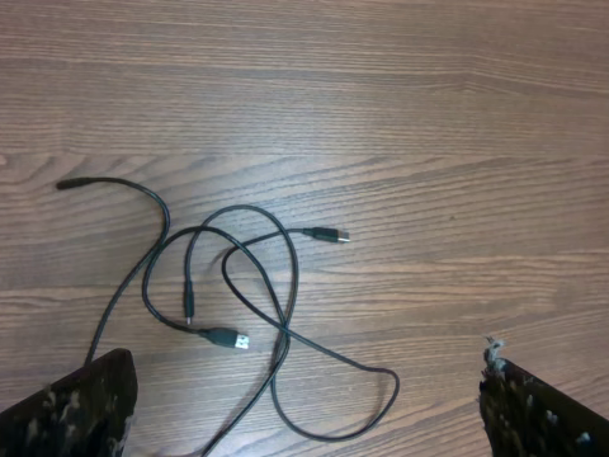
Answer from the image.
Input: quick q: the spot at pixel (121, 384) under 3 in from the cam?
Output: No
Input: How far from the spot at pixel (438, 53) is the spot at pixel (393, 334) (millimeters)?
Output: Roughly 331 mm.
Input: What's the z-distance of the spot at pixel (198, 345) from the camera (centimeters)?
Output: It's roughly 41.2 cm from the lens.
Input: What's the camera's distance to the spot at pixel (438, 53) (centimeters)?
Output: Roughly 48.2 cm from the viewpoint.
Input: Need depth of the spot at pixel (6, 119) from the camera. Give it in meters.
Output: The spot at pixel (6, 119) sits about 0.379 m away.
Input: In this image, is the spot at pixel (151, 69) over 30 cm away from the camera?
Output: Yes
